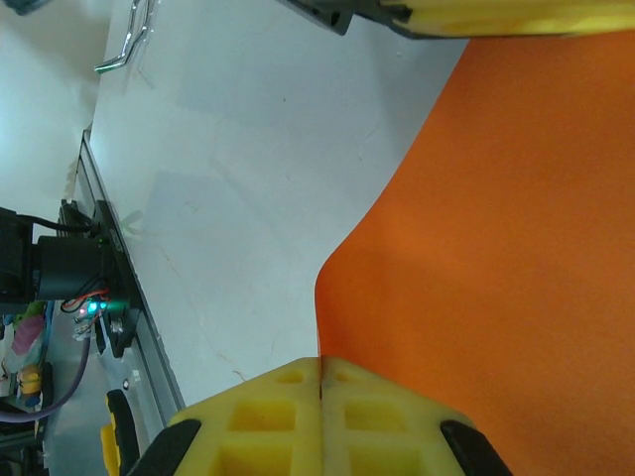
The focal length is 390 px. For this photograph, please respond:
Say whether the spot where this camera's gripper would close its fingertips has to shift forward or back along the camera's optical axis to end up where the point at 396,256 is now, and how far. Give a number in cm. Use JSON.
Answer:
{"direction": "forward", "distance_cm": 3.2}

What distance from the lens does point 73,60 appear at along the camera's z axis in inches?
21.47

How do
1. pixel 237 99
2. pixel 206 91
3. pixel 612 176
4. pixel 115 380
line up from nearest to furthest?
1. pixel 612 176
2. pixel 237 99
3. pixel 206 91
4. pixel 115 380

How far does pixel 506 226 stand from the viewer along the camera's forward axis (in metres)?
0.100

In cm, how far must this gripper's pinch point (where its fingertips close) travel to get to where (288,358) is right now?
7.9

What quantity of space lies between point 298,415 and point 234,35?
225mm

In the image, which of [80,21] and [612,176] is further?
[80,21]

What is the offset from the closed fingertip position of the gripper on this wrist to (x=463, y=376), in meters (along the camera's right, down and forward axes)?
(0.039, 0.004, 0.013)

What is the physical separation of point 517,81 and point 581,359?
70mm

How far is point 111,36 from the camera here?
491 mm

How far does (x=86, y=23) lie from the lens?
1.741 feet

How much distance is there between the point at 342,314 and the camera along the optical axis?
0.466ft

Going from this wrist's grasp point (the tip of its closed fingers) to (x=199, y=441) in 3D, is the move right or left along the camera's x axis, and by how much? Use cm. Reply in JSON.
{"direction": "left", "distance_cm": 1.9}

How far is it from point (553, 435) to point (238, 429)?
7.2 cm

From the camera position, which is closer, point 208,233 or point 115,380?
point 208,233

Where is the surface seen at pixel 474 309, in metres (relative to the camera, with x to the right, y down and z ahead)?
(0.043, 0.019, 0.105)

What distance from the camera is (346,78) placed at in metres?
0.151

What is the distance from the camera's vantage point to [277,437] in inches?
2.33

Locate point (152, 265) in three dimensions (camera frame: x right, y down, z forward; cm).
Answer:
(-13.3, 2.2, 31.7)

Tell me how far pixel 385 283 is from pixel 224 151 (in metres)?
0.142

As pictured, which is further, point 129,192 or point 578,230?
point 129,192

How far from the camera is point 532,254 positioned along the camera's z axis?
0.310 feet

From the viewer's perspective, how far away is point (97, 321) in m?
0.458

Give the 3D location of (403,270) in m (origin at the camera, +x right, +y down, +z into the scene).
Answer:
(0.028, 0.010, 0.123)

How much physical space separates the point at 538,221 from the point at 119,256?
37.7 cm

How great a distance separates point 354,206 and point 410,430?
3.62 inches

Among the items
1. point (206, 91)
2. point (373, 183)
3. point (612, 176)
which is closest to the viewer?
point (612, 176)
